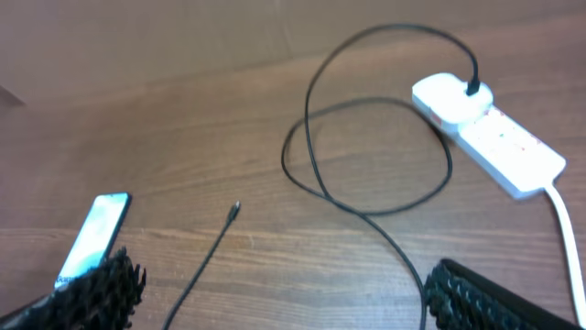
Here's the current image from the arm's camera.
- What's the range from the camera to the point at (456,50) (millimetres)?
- 493 millimetres
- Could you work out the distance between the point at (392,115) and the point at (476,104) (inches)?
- 4.7 inches
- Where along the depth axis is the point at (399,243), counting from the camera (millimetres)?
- 346 millimetres
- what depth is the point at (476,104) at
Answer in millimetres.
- 356 millimetres
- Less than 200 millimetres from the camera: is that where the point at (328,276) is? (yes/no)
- No
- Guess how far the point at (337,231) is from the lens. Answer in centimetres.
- 37.5 centimetres
